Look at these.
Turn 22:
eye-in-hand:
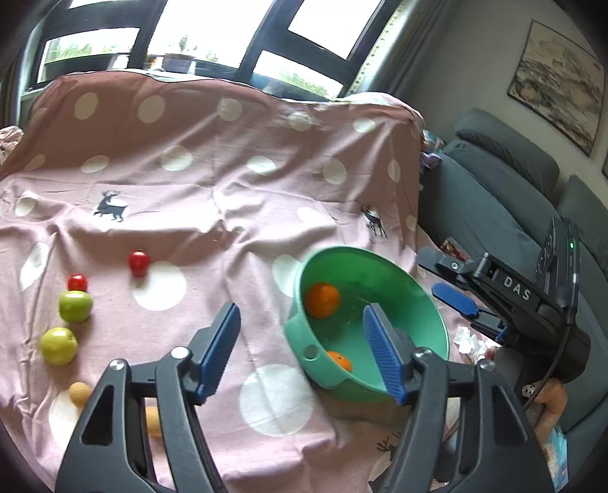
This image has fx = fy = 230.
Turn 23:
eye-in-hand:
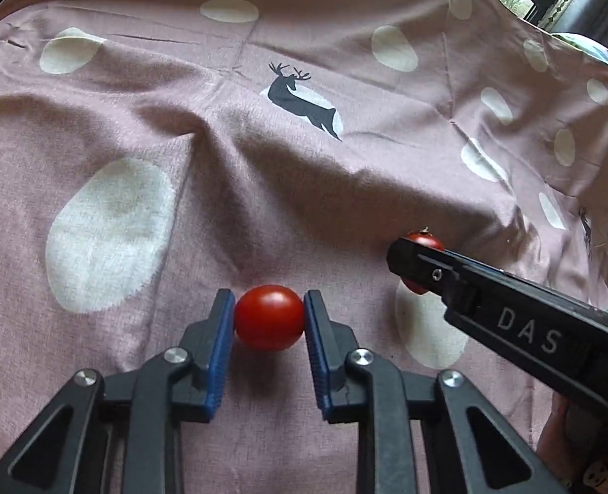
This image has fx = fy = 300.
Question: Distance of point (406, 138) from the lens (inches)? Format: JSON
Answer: {"answer_in": 9.5}

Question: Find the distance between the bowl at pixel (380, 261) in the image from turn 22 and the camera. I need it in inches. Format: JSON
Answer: {"answer_in": 12.5}

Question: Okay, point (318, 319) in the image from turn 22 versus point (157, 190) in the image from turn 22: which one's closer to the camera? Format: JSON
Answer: {"answer": "point (318, 319) in the image from turn 22"}

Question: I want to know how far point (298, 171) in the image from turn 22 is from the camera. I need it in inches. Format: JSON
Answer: {"answer_in": 22.0}

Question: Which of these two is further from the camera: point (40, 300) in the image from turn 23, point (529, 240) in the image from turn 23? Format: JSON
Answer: {"answer": "point (529, 240) in the image from turn 23"}

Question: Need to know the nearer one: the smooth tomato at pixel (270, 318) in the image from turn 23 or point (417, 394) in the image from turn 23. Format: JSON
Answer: {"answer": "point (417, 394) in the image from turn 23"}

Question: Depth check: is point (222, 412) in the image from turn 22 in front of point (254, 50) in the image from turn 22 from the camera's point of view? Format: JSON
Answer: {"answer": true}

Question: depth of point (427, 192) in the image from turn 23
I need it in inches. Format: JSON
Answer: {"answer_in": 6.7}

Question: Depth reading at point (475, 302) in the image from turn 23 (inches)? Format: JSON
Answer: {"answer_in": 2.9}

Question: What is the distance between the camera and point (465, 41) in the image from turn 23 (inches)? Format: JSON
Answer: {"answer_in": 12.7}

